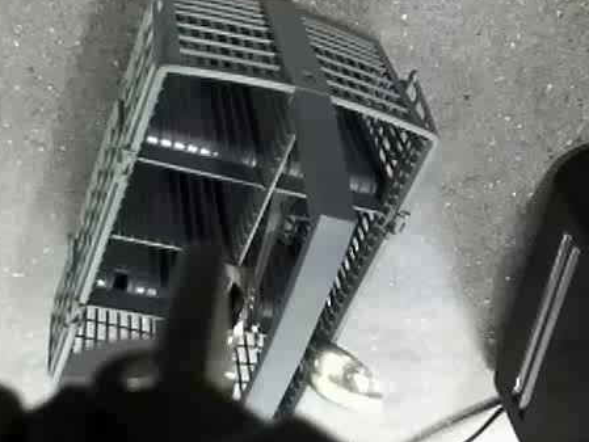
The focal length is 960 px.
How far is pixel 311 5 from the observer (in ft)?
1.852

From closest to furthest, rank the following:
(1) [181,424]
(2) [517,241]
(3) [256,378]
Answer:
(1) [181,424] → (3) [256,378] → (2) [517,241]

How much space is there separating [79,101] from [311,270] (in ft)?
0.803

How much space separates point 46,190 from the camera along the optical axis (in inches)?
24.11

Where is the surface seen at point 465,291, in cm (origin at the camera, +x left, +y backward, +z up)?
(-12.9, -73.3, -5.3)

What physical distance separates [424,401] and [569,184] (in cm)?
24.3

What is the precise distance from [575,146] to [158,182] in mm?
296

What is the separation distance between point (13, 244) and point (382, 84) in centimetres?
27.5

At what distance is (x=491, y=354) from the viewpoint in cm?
78.1

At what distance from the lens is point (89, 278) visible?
19.68 inches

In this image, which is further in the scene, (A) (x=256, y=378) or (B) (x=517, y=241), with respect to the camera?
(B) (x=517, y=241)

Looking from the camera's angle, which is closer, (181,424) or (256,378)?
(181,424)

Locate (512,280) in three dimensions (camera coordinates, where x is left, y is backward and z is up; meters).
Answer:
(-0.166, -0.735, -0.045)

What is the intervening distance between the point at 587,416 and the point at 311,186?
0.335m

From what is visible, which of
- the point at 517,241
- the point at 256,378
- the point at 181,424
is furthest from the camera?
the point at 517,241

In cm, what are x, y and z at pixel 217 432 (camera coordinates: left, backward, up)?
(0.8, -10.3, -2.2)

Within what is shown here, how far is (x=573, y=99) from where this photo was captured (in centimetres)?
63.8

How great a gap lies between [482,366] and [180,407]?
0.704m

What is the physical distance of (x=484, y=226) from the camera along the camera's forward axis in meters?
0.697

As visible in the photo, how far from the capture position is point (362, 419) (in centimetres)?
80.3

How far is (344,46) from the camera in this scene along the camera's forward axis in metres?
0.535

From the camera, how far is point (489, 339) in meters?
0.770
